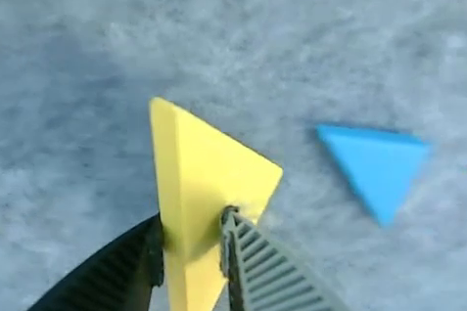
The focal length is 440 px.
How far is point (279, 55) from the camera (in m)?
0.126
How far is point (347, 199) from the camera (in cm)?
15.3
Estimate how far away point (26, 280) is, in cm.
16.4
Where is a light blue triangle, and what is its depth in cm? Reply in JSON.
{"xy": [375, 167], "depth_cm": 13.6}
